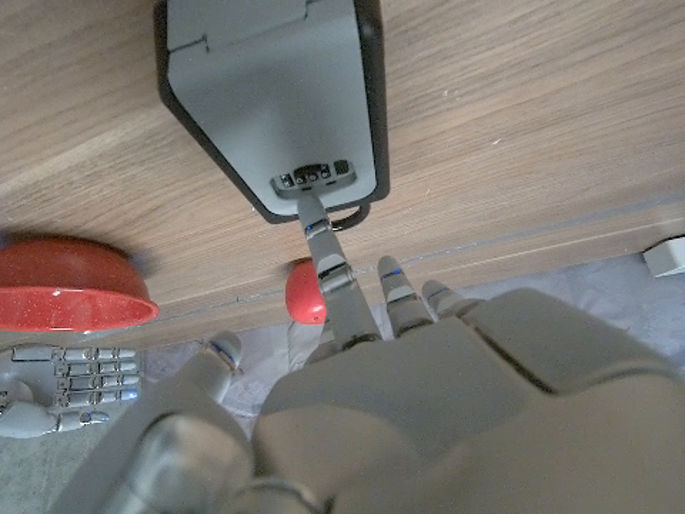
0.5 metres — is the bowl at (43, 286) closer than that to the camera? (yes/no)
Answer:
Yes.
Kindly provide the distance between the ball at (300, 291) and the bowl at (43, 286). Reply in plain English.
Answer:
The segment joining the ball at (300, 291) and the bowl at (43, 286) has a length of 0.238 metres.
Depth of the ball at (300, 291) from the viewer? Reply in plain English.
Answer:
The distance between the lens and the ball at (300, 291) is 0.385 metres.
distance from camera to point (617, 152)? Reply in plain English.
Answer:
The distance from the camera to point (617, 152) is 0.280 metres.
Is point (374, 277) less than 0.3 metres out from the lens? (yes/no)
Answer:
No.
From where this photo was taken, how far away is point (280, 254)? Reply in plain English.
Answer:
The distance between the lens and point (280, 254) is 0.378 metres.
